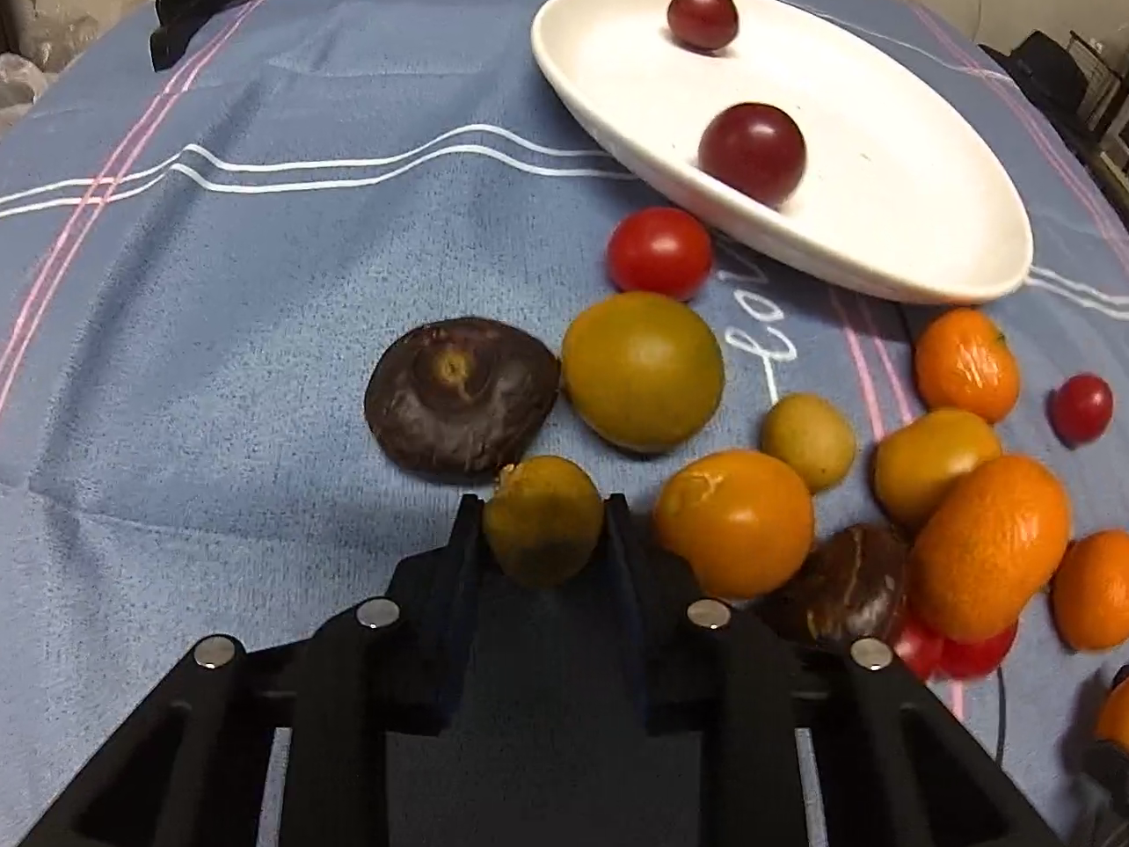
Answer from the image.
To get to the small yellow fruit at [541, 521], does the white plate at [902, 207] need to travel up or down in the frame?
down

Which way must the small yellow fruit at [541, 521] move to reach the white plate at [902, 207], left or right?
right

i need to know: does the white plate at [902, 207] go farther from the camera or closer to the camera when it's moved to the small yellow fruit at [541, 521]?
closer

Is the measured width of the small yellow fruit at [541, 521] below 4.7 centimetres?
yes

